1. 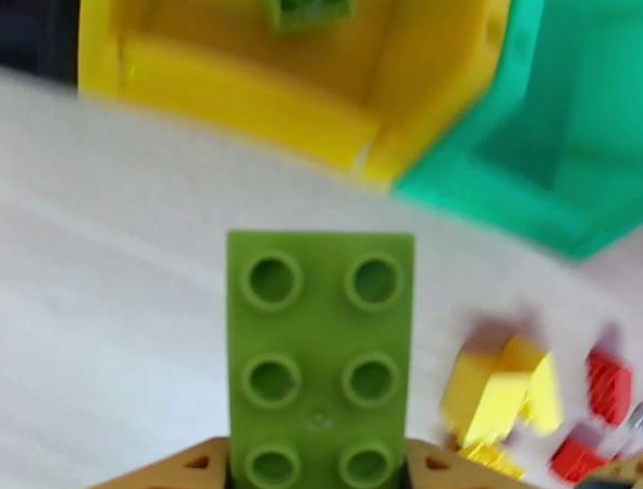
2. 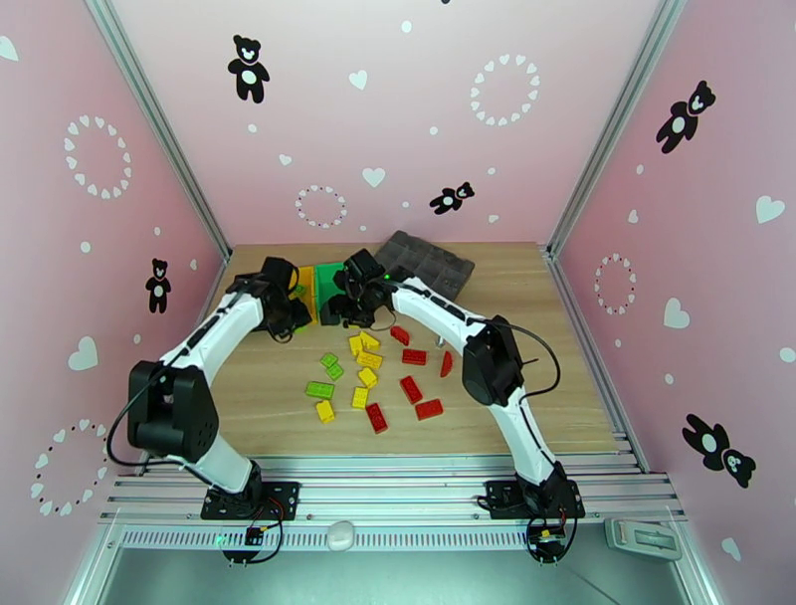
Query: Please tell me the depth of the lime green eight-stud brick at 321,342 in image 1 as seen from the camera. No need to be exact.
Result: 73 mm
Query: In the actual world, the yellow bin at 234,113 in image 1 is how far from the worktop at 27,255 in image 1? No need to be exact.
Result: 114 mm
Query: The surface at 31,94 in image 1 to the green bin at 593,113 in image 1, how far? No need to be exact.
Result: 277 mm
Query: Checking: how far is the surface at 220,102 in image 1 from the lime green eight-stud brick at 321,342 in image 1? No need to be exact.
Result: 99 mm
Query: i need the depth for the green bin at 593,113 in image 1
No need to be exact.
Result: 208 mm
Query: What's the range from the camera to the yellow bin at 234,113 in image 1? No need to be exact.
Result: 146 mm
